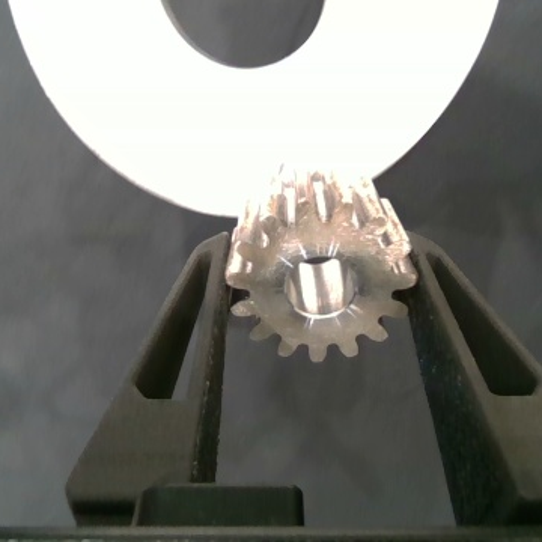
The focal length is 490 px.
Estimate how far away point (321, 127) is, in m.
0.147
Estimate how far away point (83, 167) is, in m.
0.172
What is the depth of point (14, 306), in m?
0.205
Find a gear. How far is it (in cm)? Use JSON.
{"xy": [319, 264], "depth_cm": 11.0}
